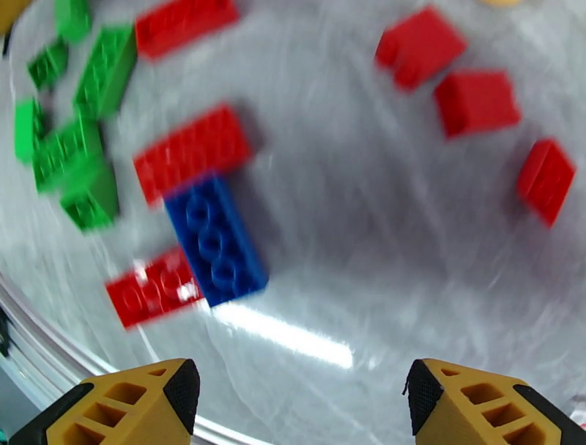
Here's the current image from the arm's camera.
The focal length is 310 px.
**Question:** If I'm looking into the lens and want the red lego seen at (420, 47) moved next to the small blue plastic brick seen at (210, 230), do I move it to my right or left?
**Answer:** right

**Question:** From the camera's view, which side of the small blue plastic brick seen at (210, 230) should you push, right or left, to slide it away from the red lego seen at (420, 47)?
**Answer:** right

